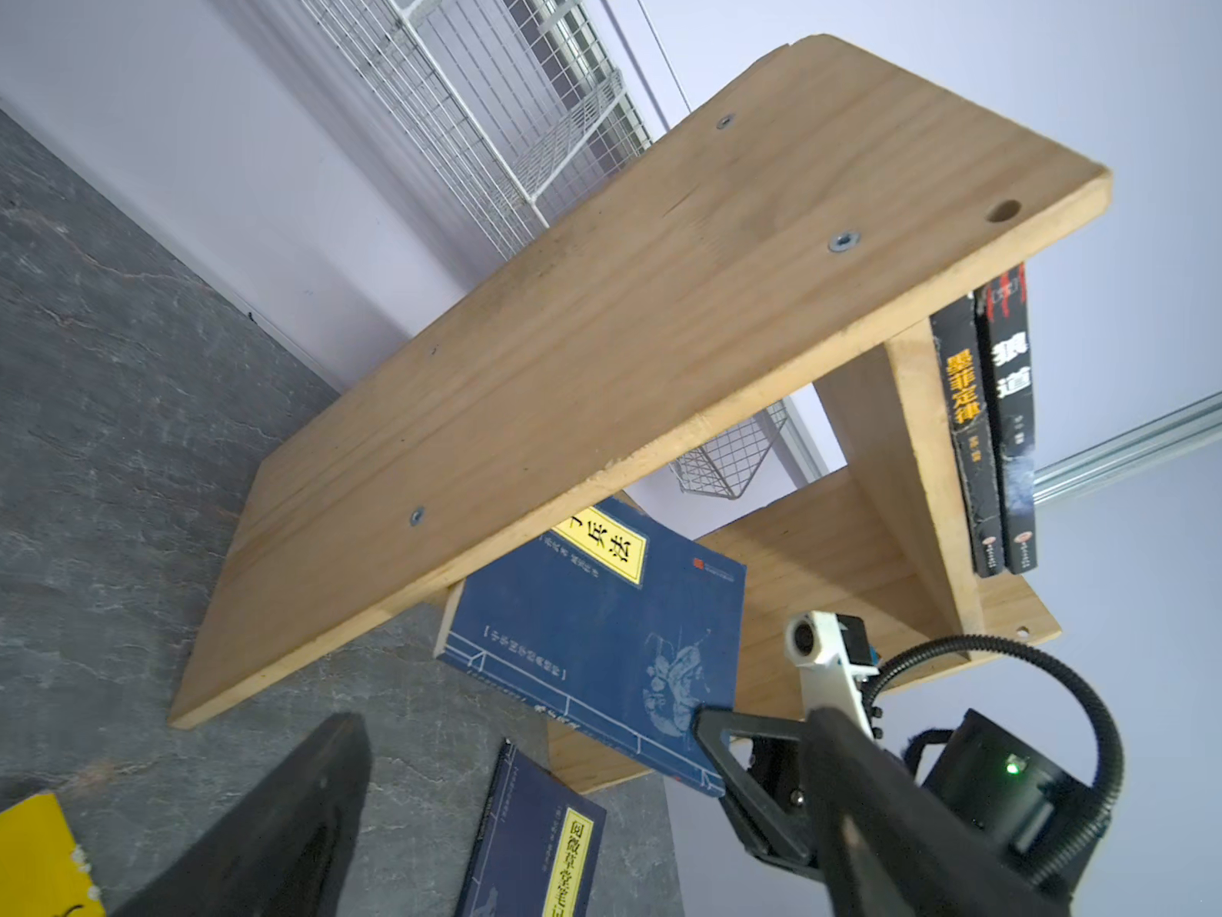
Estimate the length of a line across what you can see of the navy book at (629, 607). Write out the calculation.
Real span: about 13.5 cm
Edges: (569, 725), (670, 530)
Apparent span = sqrt((670 - 569)^2 + (725 - 530)^2) = 220 px
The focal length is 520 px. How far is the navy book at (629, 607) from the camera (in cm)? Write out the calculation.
Depth = focal length * real span / apparent span = 520 * 13.5 / 220 = 31.9 cm
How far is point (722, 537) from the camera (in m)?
0.58
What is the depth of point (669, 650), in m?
0.31
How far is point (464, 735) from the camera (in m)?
0.49
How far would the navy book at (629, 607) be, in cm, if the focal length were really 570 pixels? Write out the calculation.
Depth = focal length * real span / apparent span = 570 * 13.5 / 220 = 35.0 cm
